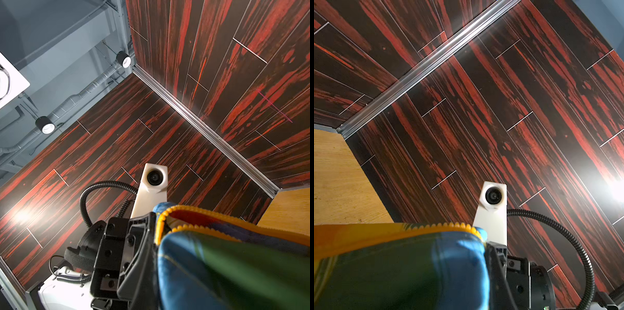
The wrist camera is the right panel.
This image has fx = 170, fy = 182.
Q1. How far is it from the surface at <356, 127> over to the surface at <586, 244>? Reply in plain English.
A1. Just about 90.4 cm.

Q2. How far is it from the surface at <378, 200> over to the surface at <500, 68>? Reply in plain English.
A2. Just about 59.8 cm.

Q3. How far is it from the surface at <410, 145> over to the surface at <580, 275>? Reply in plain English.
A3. Just about 72.9 cm.

